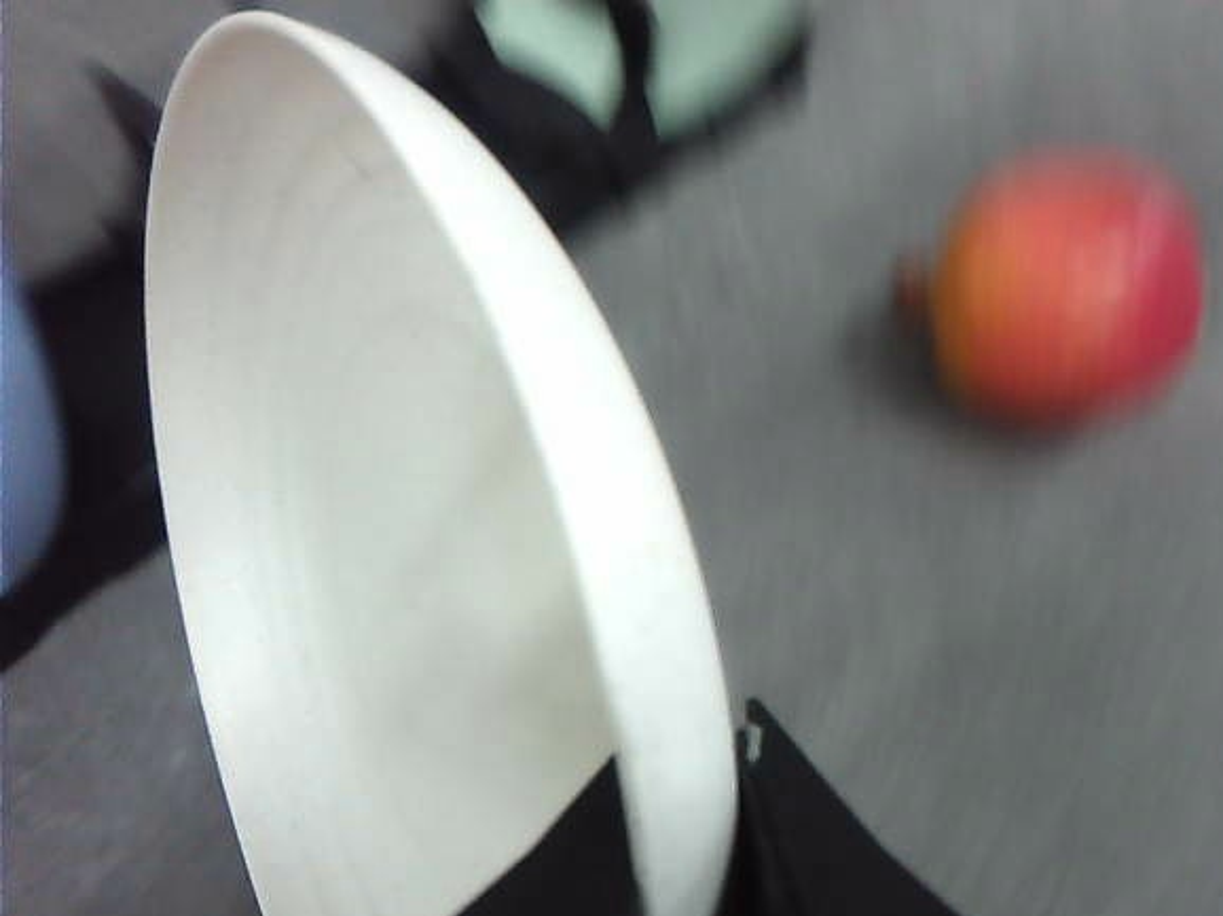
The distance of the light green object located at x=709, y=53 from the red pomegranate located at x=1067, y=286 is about 161 millimeters.
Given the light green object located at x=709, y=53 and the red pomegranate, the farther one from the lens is the light green object.
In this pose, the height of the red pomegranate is 64 millimeters.
